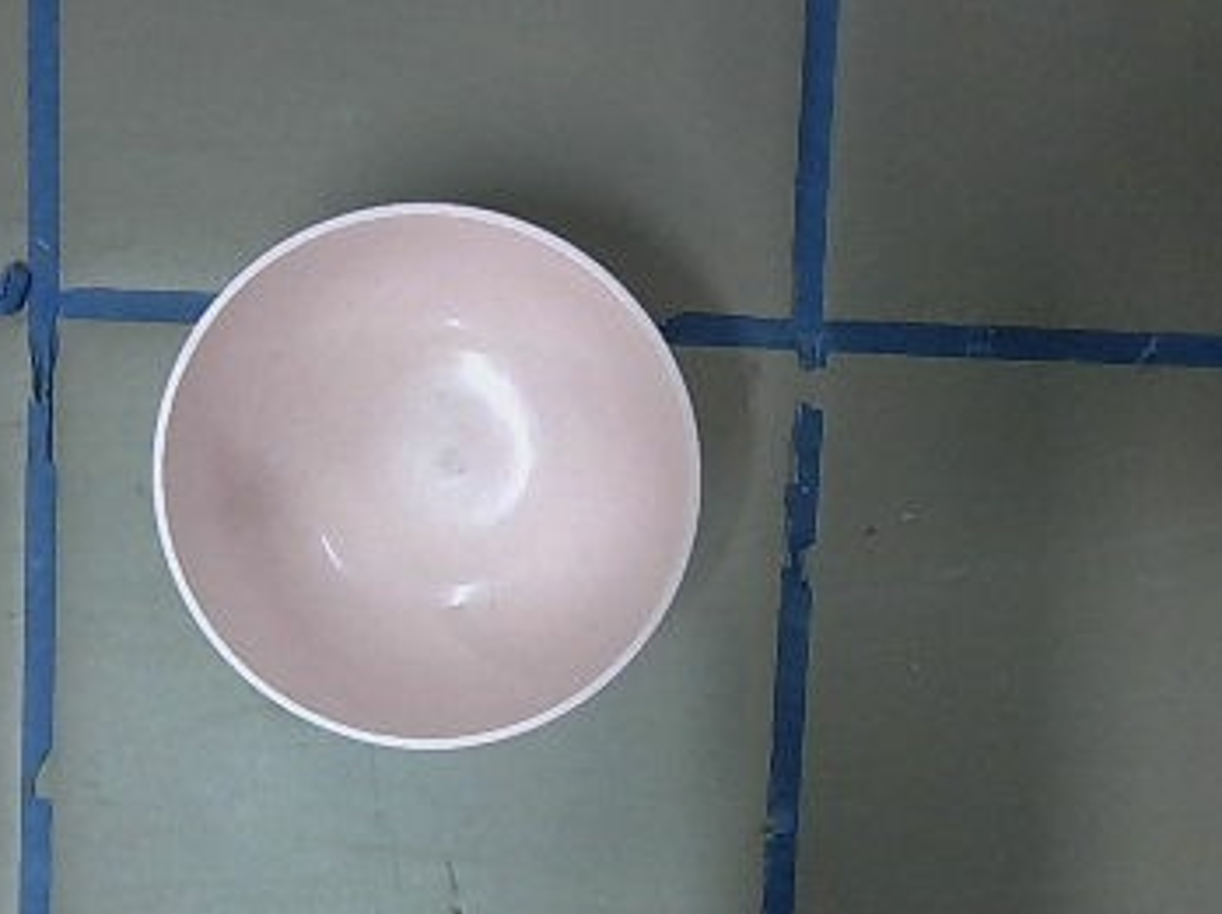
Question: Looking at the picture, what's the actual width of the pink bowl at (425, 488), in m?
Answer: 0.149 m

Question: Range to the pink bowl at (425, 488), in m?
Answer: 0.503 m

